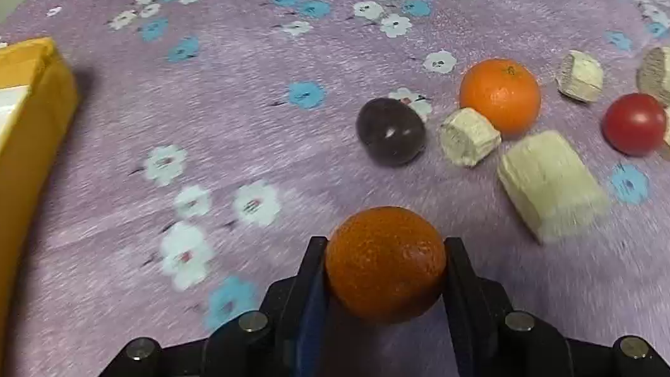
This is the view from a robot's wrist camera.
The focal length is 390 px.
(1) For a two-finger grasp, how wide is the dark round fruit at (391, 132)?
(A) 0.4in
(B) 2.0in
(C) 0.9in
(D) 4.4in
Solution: (C)
